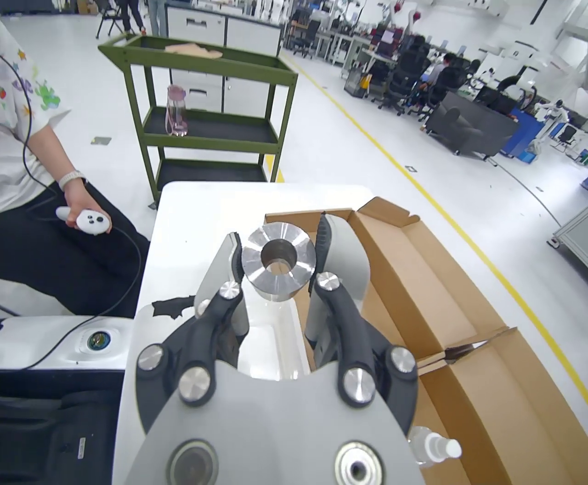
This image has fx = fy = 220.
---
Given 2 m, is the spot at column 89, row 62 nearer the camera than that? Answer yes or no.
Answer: No
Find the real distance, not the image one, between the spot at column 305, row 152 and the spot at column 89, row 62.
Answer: Roughly 3.21 m
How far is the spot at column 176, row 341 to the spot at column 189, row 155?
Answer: Roughly 1.92 m
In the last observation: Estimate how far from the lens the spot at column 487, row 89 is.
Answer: Roughly 2.54 m
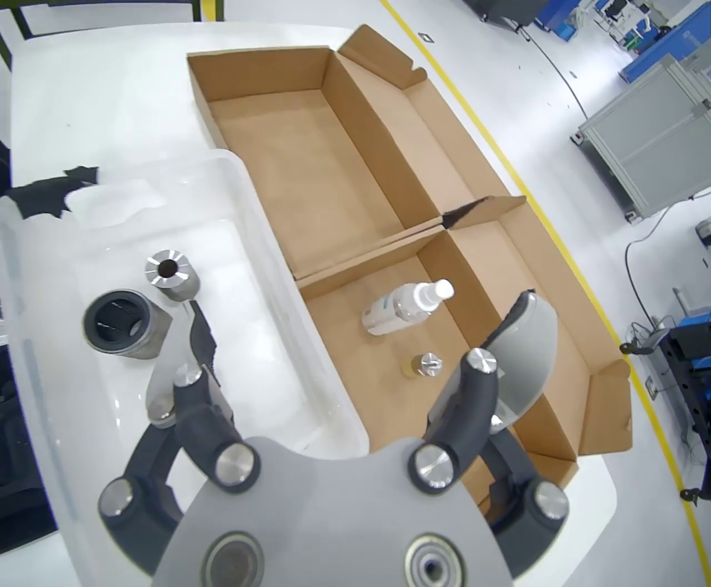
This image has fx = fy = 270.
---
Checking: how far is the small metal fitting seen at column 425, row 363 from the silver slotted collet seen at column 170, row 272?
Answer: Roughly 0.28 m
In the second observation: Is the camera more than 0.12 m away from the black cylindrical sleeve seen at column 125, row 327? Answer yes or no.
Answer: Yes
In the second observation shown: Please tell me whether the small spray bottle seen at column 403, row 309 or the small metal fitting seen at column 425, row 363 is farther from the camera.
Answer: The small metal fitting
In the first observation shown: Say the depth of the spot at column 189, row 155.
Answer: Roughly 1.73 m
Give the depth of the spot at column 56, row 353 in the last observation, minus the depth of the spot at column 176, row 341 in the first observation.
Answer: 0.16 m
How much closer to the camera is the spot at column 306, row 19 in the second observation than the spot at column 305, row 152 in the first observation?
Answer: 0.55 m
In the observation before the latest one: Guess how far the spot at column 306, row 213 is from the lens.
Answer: Roughly 0.47 m
